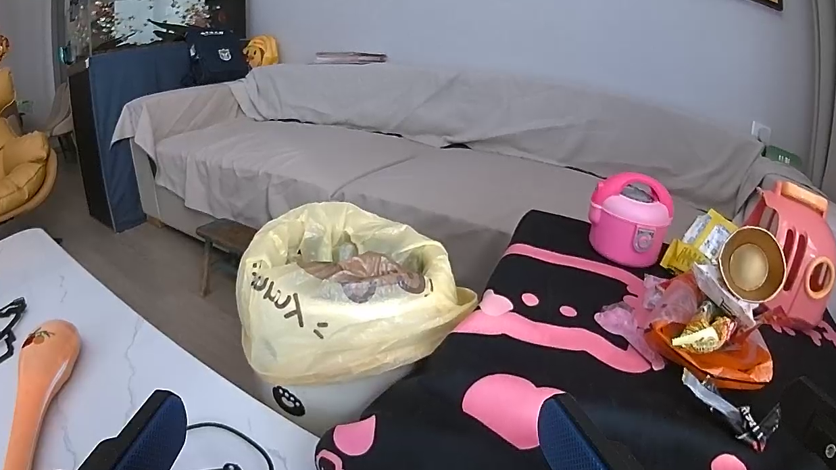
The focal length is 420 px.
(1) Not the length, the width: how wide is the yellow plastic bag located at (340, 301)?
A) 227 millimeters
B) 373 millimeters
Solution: A
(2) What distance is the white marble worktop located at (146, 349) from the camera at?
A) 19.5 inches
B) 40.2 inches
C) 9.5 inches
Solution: A
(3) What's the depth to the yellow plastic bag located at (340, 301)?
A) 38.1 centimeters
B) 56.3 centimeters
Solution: A
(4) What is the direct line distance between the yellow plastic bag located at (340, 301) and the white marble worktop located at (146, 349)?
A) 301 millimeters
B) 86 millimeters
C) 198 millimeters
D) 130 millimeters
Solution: A
